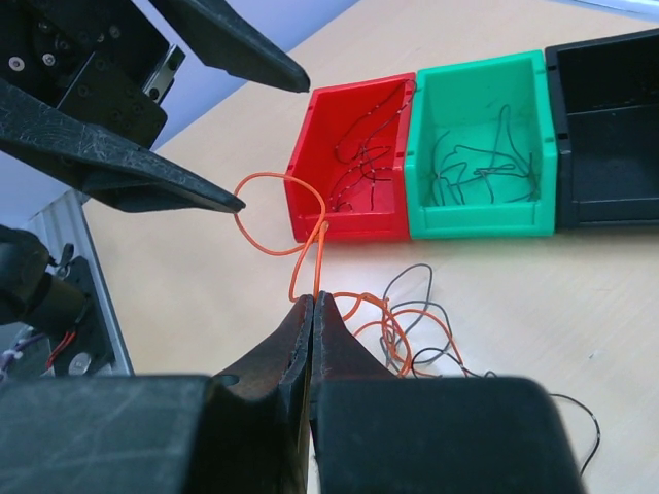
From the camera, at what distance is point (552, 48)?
1.231 ft

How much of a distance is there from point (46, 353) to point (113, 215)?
21.7 centimetres

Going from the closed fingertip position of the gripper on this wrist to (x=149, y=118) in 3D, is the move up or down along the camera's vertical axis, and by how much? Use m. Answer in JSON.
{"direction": "up", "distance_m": 0.091}

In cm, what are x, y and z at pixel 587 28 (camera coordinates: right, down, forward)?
(31.0, -26.9, 48.7)

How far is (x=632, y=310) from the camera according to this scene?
305 mm

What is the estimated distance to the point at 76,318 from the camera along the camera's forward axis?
19.26 inches

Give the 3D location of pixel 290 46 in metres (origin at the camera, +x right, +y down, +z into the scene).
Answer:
(-0.075, -0.376, 0.749)

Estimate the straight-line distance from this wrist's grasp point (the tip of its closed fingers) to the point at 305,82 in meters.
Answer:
0.11

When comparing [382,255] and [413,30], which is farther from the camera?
[413,30]

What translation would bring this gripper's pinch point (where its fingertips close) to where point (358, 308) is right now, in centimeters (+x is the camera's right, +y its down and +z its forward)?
(3.1, 3.6, 23.5)

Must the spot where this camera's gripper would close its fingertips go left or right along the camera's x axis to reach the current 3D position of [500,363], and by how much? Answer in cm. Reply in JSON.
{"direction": "right", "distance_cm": 13.8}

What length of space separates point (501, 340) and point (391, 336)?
0.295ft

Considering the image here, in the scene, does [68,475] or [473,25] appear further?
[473,25]

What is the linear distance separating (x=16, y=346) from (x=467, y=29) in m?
0.74

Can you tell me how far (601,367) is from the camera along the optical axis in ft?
0.96

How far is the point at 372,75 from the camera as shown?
0.58 meters

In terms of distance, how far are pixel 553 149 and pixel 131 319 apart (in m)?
0.47

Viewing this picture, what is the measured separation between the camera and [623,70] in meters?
0.37

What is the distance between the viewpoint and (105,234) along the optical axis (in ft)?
1.94

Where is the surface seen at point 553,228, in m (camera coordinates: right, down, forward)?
(0.180, -0.017, 0.328)

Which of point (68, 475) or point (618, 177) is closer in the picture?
point (68, 475)

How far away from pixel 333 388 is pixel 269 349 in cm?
6.1

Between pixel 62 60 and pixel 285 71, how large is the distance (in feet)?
0.34

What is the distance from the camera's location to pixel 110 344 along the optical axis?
18.09 inches

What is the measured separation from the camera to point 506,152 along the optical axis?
423mm

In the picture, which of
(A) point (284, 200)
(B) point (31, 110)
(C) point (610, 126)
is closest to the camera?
(B) point (31, 110)

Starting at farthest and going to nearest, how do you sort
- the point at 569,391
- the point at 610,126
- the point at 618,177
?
the point at 610,126, the point at 618,177, the point at 569,391
